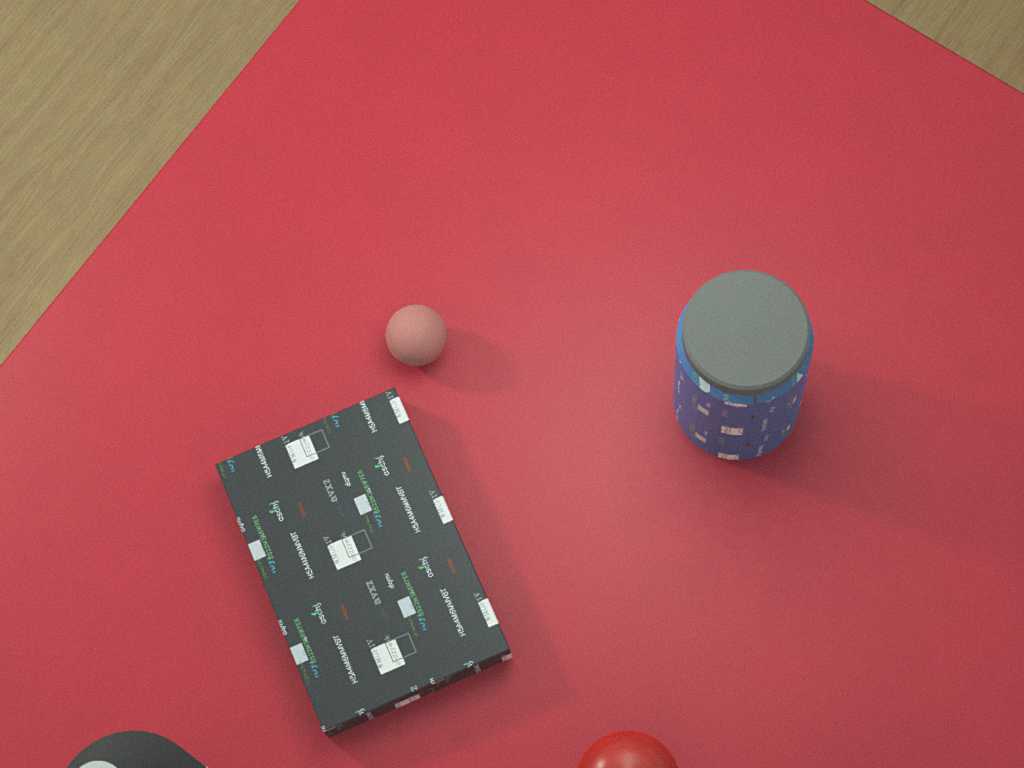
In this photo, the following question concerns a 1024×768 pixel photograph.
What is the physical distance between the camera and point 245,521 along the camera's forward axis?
1484 millimetres

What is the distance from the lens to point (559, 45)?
1.62 meters

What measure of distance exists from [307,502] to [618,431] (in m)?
0.22

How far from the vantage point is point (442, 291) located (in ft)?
5.12

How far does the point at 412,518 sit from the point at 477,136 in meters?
0.30

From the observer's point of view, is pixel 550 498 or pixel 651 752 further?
pixel 550 498

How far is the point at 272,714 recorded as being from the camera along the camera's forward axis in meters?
1.47

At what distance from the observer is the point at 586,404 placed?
5.010 ft

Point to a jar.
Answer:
(741, 364)

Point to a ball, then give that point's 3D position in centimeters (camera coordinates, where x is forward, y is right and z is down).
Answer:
[416,335], at (150.6, -6.6, -3.4)

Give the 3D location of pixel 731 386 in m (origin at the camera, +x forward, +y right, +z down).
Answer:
(1.367, 0.138, 0.002)

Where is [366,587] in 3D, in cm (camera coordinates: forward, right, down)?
(146.5, -9.8, 13.7)

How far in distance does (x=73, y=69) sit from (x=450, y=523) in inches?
54.99

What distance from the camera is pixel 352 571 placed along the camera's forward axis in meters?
1.47

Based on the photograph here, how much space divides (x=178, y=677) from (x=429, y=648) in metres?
0.18

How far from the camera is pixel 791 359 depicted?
1.37 m

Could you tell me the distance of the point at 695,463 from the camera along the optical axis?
4.951ft
